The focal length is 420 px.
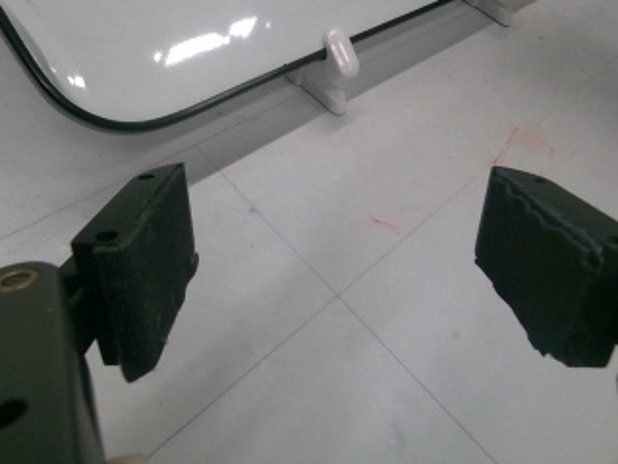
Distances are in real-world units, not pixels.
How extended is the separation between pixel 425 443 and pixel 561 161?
172 millimetres

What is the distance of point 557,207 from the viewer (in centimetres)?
8.3

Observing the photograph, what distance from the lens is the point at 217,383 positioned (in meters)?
0.135

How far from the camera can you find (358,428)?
135 mm

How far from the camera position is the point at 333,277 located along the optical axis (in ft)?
0.535

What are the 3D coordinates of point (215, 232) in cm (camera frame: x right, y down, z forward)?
(-3.7, 0.0, 16.4)

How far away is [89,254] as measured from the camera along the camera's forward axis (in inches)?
2.96

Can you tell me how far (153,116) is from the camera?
14.9 cm

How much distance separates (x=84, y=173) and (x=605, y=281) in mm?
175

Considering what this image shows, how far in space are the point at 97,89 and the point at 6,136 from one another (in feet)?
0.213

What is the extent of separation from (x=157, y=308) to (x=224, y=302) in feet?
0.211

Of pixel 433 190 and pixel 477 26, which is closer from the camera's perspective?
pixel 433 190

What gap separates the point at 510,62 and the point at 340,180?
0.165 meters

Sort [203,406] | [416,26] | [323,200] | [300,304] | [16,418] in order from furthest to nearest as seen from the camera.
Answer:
1. [416,26]
2. [323,200]
3. [300,304]
4. [203,406]
5. [16,418]

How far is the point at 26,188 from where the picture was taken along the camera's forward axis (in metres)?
0.161

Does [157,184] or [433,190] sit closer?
[157,184]

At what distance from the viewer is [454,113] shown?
0.759ft

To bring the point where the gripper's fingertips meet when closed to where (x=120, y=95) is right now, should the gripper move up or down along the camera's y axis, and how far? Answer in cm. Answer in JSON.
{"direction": "up", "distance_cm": 4.2}

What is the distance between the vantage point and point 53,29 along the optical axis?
130mm

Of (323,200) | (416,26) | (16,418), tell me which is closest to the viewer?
(16,418)

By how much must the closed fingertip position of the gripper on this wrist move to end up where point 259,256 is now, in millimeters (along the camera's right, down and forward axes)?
(-24, 14, 55)

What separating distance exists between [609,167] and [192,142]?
0.736 ft

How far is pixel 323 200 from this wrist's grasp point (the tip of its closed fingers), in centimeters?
7.5

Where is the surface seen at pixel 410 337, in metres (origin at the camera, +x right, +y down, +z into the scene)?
(0.038, 0.039, 0.155)

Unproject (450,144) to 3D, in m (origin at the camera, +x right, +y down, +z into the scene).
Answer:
(0.074, -0.046, 0.217)

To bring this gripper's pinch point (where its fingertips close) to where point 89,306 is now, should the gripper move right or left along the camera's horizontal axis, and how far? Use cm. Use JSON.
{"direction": "left", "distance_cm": 4.6}

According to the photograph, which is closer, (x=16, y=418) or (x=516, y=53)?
(x=16, y=418)
